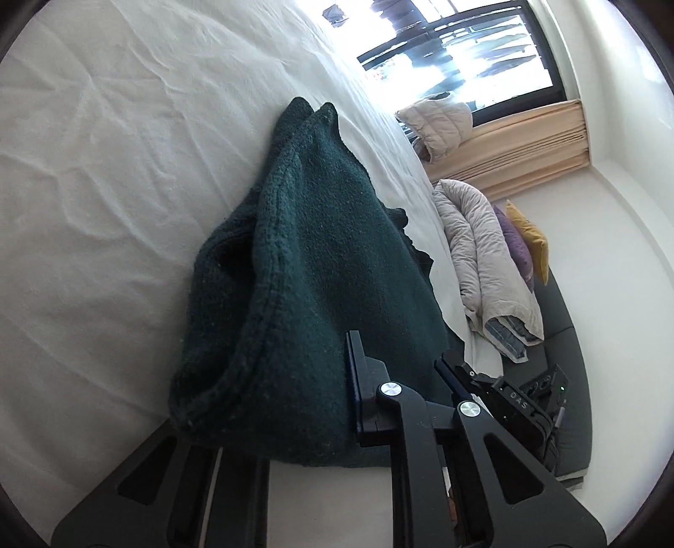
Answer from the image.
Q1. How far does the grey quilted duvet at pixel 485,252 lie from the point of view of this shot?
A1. roughly 103.7 cm

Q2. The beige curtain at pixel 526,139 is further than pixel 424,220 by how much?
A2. roughly 93.7 cm

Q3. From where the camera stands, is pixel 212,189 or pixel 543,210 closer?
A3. pixel 212,189

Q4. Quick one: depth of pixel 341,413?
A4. roughly 8.1 cm

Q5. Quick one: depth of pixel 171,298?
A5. roughly 9.1 cm

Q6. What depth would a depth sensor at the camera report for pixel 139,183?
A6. roughly 8.6 cm

